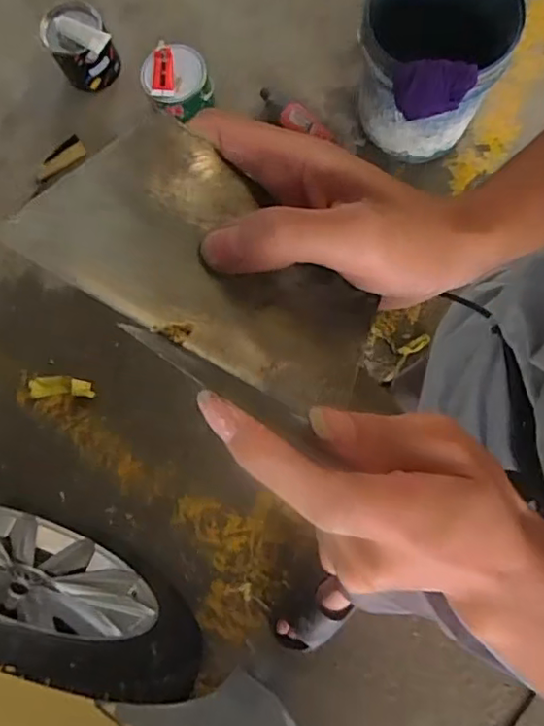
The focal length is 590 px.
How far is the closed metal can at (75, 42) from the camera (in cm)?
147.0
